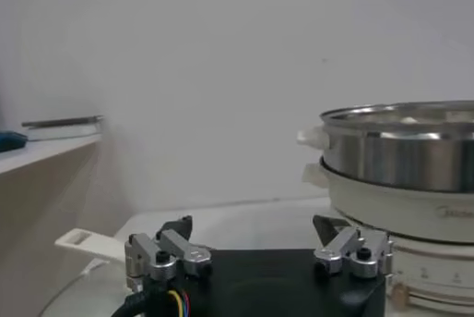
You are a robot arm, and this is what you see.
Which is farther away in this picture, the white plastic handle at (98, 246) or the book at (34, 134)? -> The book
